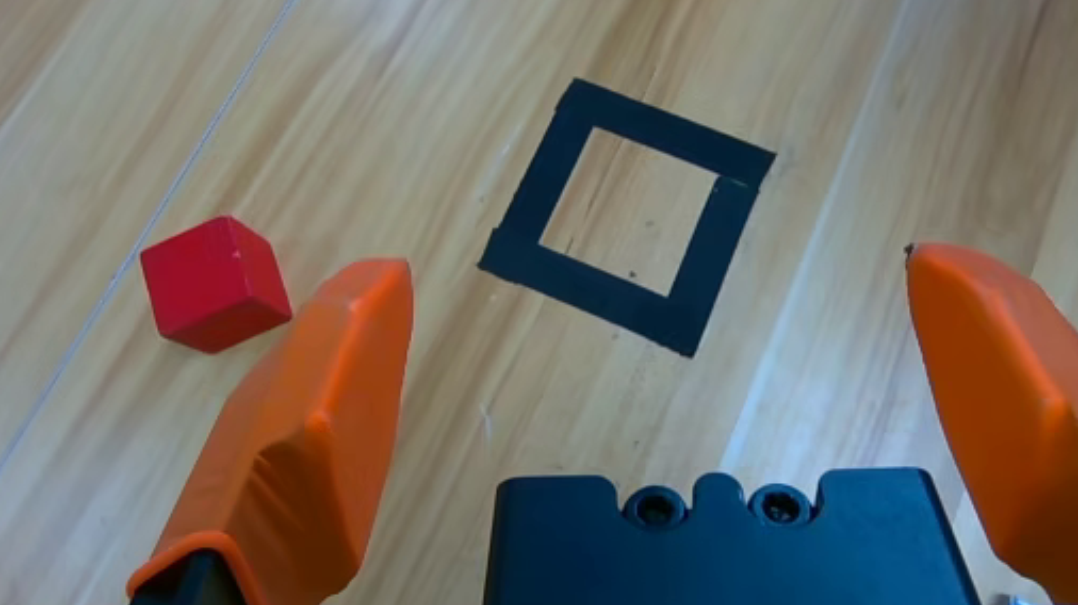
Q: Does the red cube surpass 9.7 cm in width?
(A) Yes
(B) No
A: B
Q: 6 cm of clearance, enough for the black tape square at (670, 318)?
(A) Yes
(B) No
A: B
